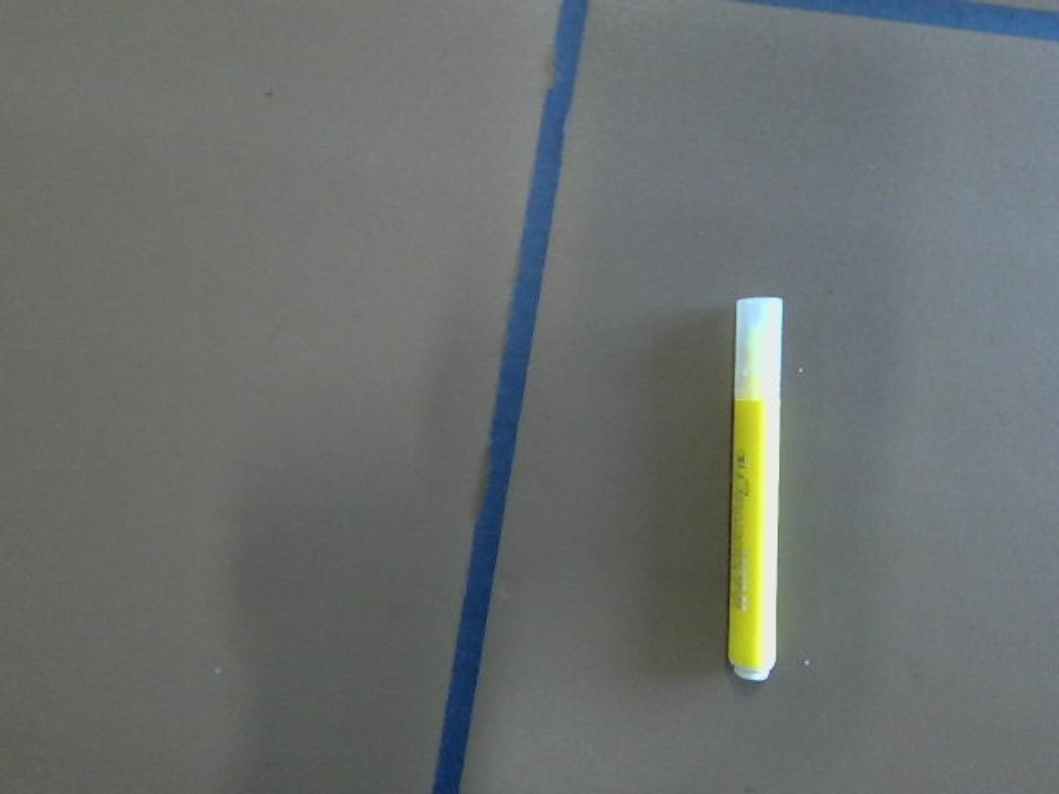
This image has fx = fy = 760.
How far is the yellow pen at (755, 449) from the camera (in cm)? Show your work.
Physical size ≈ 13.4 cm
Endpoints: (751, 680), (759, 298)
Apparent size = √((759 - 751)² + (680 - 298)²) = 382 px
Distance = focal length · physical size / apparent size = 760 · 13.4 / 382 = 26.7 cm
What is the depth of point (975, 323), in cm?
27.6
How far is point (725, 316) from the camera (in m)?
0.282
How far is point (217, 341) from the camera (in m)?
0.295
